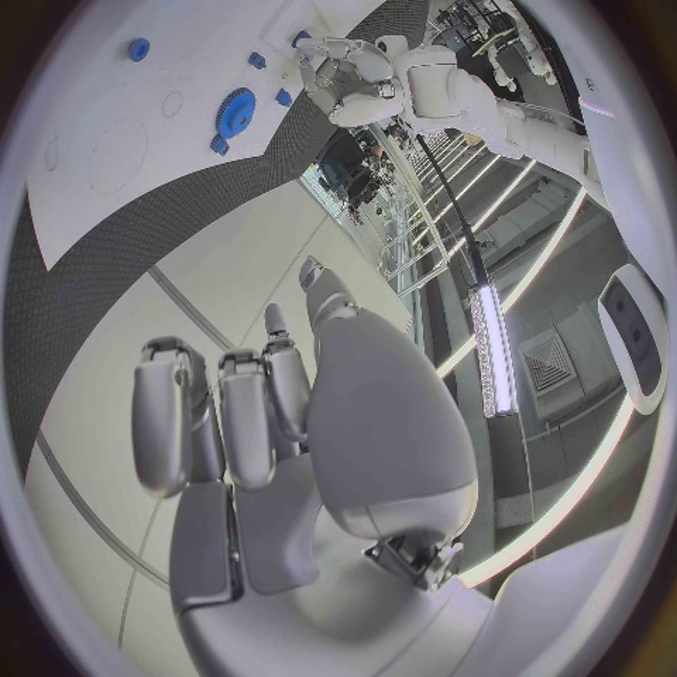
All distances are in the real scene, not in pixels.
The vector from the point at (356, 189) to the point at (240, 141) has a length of 74.8 in.
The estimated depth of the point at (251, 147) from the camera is 9.9 in.
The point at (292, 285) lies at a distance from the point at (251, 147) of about 37.4 in.
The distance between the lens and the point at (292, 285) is 47.0 in.
